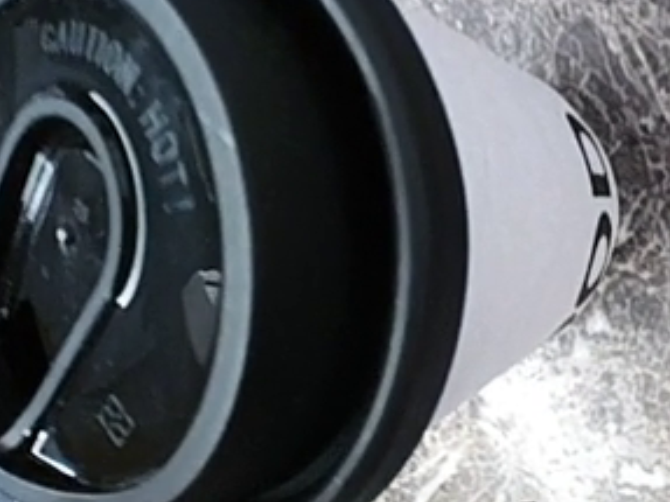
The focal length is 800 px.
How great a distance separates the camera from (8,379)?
0.332 ft

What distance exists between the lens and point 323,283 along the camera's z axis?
7.5 cm

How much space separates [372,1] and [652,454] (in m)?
0.134

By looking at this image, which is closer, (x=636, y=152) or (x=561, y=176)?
(x=561, y=176)

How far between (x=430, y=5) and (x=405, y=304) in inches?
5.44

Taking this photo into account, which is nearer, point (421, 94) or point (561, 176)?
point (421, 94)

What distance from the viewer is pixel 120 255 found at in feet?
0.268

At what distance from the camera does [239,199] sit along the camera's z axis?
70mm

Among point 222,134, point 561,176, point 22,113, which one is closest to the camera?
point 222,134

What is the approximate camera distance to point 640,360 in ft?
0.555

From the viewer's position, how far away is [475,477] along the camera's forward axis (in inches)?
7.71

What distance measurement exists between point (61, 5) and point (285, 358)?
0.048m

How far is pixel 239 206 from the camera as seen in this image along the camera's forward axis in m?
0.070

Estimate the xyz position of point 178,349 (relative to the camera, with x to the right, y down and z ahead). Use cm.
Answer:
(-1.6, 1.0, 7.9)

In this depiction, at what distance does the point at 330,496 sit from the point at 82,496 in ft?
0.095

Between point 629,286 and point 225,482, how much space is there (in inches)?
4.72

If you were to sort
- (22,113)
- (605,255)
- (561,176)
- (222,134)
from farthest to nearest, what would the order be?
1. (605,255)
2. (561,176)
3. (22,113)
4. (222,134)

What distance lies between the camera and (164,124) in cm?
7.7

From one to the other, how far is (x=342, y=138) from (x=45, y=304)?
4.7 cm

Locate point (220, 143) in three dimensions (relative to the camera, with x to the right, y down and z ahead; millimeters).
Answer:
(-10, -10, 71)

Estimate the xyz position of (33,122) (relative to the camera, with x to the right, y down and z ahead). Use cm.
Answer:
(-3.6, -1.5, 8.9)

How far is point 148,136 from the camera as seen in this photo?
0.079 meters
